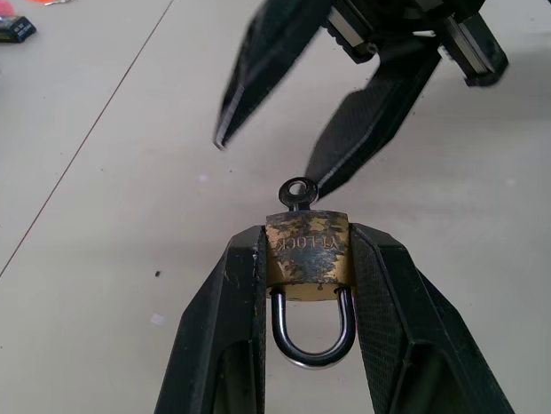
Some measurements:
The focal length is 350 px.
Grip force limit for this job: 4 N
Camera-to-brass padlock at [308, 258] range?
3.5 inches
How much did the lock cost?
Can't tell from the photo.
Am I right that the point at [369, 363] is closer to the camera than the point at [412, 206], or not?
Yep
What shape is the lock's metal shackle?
The shackle is shaped like a U.
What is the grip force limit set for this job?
The grip force limit is 4 N.
Determine the distance from the point at [369, 363] to the brass padlock at [308, 258].
1.1 inches
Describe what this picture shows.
Black gripper fingers hold a worn brass padlock with a key in it above a pale surface, while a second black gripper reaches in from the top.
